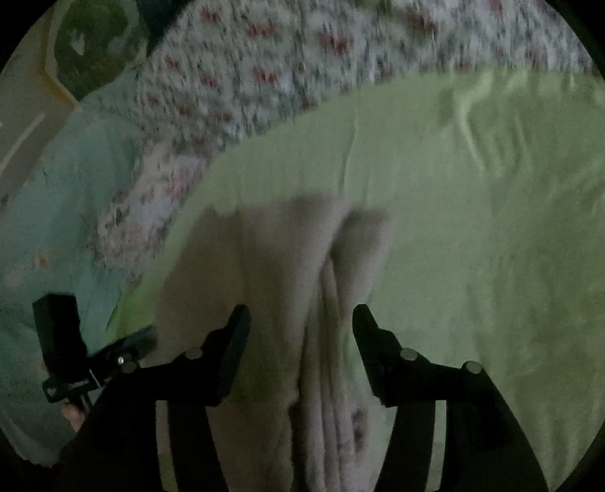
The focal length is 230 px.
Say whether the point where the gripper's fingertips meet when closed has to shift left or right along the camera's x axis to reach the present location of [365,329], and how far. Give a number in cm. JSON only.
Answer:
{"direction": "right", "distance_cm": 2.8}

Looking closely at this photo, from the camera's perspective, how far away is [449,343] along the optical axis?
0.391ft

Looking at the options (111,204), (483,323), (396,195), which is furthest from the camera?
(111,204)

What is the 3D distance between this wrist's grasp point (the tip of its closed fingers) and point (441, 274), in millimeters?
102

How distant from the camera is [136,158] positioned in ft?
1.55

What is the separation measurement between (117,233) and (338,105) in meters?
0.55

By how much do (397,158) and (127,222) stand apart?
0.56 meters

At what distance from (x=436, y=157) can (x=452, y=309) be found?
0.464 feet

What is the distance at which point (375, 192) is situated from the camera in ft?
0.67

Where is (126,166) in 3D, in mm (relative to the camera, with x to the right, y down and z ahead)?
(-466, -230, 462)

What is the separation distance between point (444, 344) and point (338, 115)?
308 mm

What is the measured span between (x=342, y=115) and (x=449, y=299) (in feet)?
0.89

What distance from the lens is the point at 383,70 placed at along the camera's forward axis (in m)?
0.25

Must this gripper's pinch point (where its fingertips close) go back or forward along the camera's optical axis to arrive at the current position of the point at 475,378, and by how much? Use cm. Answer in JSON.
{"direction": "back", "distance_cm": 7.4}

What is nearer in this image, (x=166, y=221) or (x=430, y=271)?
(x=430, y=271)

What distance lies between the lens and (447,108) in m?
0.19

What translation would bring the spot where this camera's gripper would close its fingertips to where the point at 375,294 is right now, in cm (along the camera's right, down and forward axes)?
(5.5, -0.5, 3.6)

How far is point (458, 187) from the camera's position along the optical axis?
159 mm

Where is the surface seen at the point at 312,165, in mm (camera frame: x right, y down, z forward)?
(14, -106, 270)

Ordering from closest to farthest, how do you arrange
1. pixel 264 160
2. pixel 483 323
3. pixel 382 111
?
pixel 483 323 → pixel 382 111 → pixel 264 160

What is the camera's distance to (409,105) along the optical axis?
8.74 inches

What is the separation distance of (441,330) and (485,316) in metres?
0.03

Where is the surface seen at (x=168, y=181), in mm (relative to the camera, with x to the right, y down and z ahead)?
(-310, -164, 463)

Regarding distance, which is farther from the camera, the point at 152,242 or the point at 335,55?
the point at 152,242

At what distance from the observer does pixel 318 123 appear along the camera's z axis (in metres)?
0.31

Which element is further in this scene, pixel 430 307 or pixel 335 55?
pixel 335 55

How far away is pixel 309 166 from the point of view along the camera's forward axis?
271 millimetres
